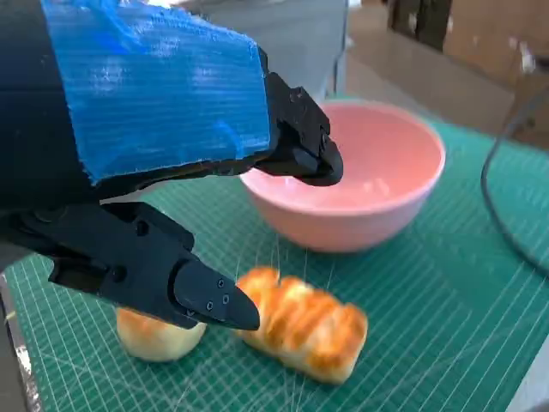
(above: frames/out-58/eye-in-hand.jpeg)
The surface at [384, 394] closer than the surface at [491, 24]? Yes
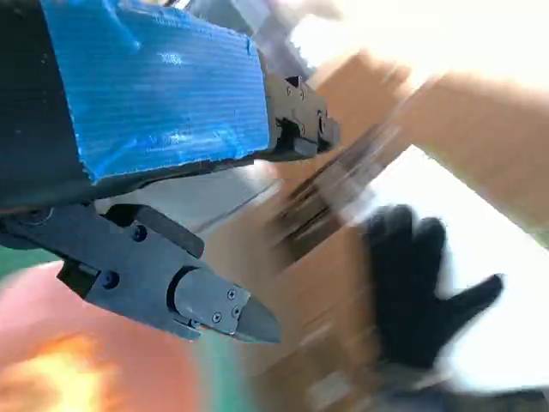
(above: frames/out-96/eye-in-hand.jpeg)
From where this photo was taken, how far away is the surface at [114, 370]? 28.7 centimetres
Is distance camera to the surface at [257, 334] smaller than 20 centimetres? Yes
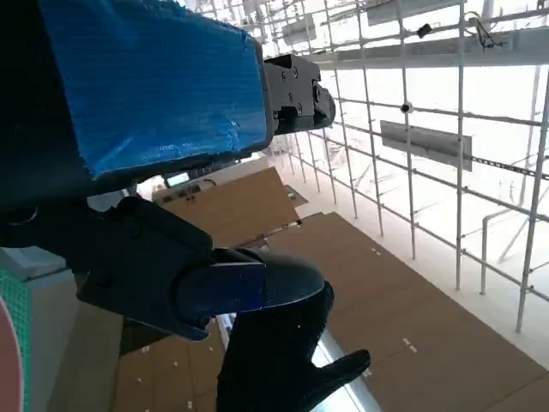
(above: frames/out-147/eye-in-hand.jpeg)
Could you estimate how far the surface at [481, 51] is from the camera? 207.8 centimetres
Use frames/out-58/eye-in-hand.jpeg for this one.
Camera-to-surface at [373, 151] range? 39.2 centimetres
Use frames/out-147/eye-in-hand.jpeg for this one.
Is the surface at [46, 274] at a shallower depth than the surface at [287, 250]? Yes
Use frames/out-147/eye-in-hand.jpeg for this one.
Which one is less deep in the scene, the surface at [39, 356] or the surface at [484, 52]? The surface at [39, 356]
